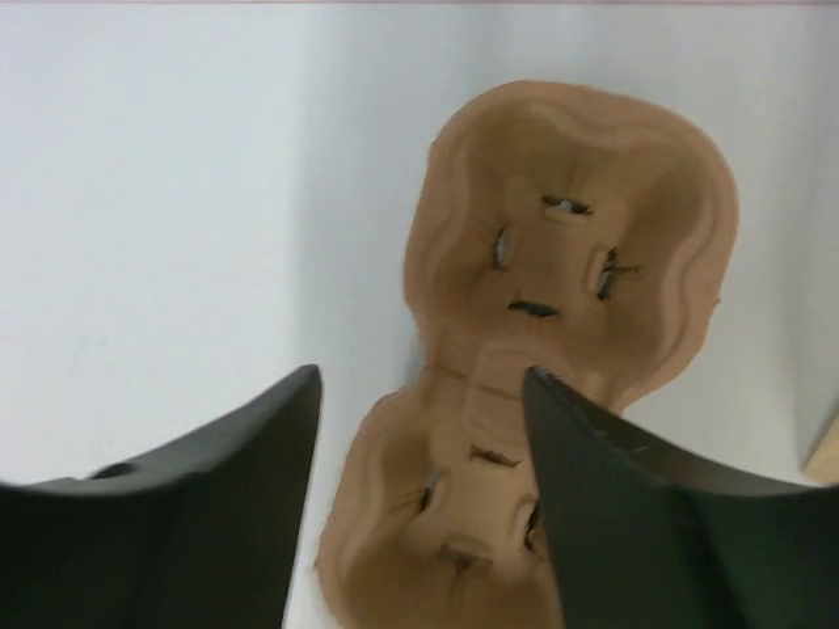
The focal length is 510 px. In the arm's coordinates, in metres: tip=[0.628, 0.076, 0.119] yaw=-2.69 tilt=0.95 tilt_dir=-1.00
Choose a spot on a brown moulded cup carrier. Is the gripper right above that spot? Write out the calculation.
Brown moulded cup carrier: pixel (574, 228)
Spot straight below the gripper: (438, 369)
Offset right in the image ≈ 0.050 m
Offset up in the image ≈ 0.052 m
Image right, in the arm's axes = (cos(yaw), sin(yaw)) = (cos(-2.69), sin(-2.69)) = (-0.900, -0.436)
Image up, in the arm's axes = (-sin(yaw), cos(yaw)) = (0.436, -0.900)
Move = offset right × image right + offset up × image up = 0.050 × (-0.900, -0.436) + 0.052 × (0.436, -0.900) = (-0.022, -0.069) m
Target = tip + move = (0.628, 0.076) + (-0.022, -0.069) = (0.606, 0.007) m
Distance to move = √((-0.022)² + (-0.069)²) = 0.072 m
Lined up (within 0.02 m)? 0.072 ≥ 0.02, so no
